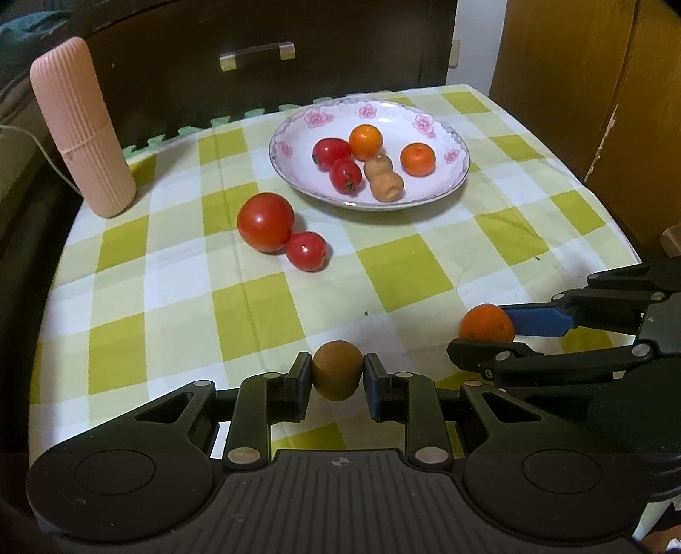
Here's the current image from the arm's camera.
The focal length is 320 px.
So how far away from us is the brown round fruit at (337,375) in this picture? 0.141 metres
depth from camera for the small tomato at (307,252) 0.215 metres
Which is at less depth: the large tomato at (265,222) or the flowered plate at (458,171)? the large tomato
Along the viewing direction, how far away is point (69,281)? 0.218 metres
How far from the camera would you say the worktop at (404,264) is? 0.235 metres
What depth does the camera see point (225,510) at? 0.044 metres
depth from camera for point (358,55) 0.340 metres
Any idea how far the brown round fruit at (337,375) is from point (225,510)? 0.100 metres
